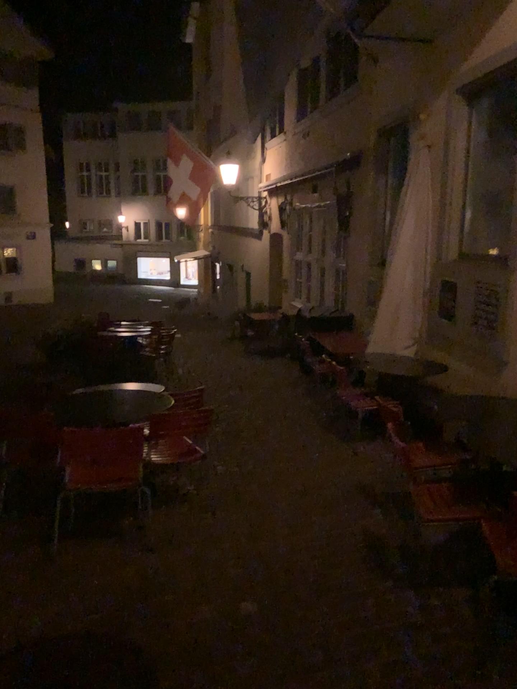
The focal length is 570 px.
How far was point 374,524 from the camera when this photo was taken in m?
3.59

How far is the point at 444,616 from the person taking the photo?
2.61 m

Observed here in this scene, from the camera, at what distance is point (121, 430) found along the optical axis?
324 centimetres

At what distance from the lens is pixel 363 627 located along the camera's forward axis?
2562 mm

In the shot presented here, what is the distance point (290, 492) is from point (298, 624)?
1581 millimetres

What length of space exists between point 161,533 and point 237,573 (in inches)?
26.5

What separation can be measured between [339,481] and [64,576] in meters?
2.13

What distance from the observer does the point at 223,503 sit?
401 cm

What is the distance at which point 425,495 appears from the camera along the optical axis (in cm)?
294

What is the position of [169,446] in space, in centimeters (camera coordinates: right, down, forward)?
(-56, 70, 364)

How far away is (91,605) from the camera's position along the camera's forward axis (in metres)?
2.73

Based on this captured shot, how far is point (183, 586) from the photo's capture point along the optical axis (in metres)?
2.91

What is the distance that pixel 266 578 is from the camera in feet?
9.86

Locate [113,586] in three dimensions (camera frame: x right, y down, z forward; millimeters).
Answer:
(-731, 1266, 2902)

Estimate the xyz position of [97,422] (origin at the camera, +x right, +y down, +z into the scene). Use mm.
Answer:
(-973, 519, 3471)
